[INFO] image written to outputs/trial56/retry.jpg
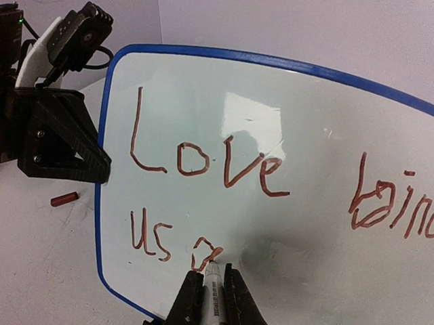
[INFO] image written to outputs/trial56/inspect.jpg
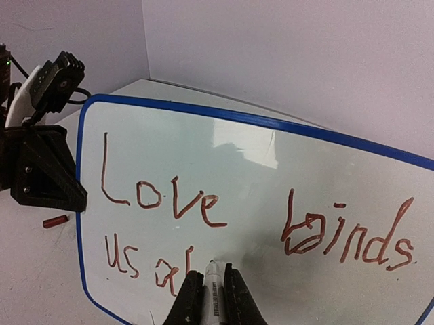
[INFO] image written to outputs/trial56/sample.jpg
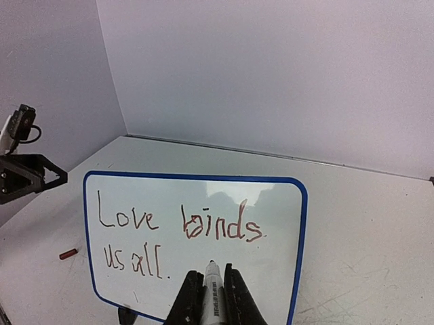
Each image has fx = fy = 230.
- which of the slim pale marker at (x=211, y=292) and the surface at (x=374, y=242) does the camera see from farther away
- The surface at (x=374, y=242)
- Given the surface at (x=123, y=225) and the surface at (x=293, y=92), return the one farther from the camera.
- The surface at (x=293, y=92)
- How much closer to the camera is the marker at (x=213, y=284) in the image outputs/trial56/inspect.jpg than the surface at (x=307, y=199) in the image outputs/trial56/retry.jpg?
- 0.025 meters
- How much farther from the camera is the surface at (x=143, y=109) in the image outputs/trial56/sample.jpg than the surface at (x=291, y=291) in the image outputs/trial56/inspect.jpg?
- 0.733 meters
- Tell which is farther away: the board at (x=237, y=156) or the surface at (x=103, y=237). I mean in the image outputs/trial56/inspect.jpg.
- The surface at (x=103, y=237)
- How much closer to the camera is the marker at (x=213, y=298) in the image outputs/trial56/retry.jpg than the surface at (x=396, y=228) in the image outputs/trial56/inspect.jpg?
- 0.024 meters
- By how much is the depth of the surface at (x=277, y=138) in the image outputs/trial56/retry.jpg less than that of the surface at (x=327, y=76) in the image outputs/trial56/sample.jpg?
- 0.387 meters
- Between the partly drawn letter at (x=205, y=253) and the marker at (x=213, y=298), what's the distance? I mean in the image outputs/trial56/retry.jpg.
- Roughly 0.061 meters
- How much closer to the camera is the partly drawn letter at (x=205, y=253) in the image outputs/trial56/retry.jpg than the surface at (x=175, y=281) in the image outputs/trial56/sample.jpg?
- 0.126 meters
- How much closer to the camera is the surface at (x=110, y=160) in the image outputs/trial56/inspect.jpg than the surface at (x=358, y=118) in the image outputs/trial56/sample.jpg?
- 0.349 meters
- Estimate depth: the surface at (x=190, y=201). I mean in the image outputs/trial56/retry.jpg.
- Roughly 0.134 meters
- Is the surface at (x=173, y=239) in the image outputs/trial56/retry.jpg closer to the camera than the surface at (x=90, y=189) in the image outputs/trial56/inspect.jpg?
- Yes
